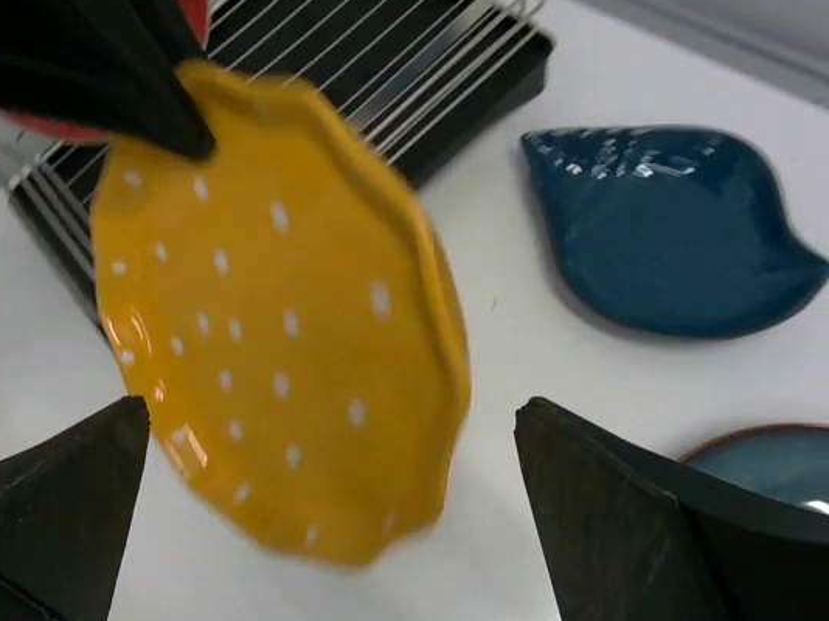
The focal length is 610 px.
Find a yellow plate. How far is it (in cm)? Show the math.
Location: (278, 306)
Opposite edges: (194, 163), (412, 532)
Span in the image = √((412 - 194)² + (532 - 163)²) = 429 px
Physical span ≈ 16.0 cm
Distance from the camera = focal length · physical span / span in the image = 610 · 16.0 / 429 = 22.8 cm
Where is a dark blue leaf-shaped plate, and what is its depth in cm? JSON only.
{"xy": [671, 236], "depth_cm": 41.2}
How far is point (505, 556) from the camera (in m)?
0.382
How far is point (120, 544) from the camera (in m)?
0.129
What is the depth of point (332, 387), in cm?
22.6
